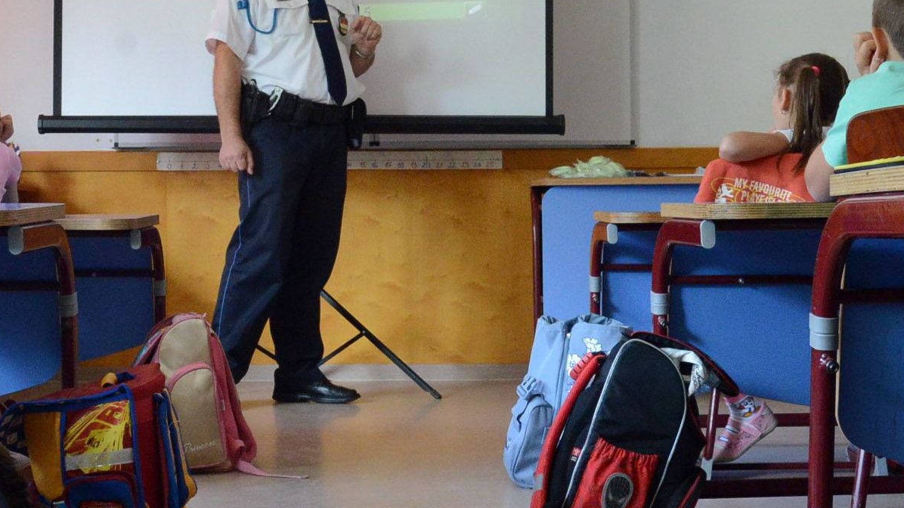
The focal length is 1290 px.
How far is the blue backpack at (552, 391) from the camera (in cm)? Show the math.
Edges: (612, 317), (512, 481)
True span ≈ 40.5 cm
Apparent span = √((612 - 512)² + (481 - 317)²) = 192 px
Depth = focal length · true span / apparent span = 1290 · 40.5 / 192 = 272.1 cm
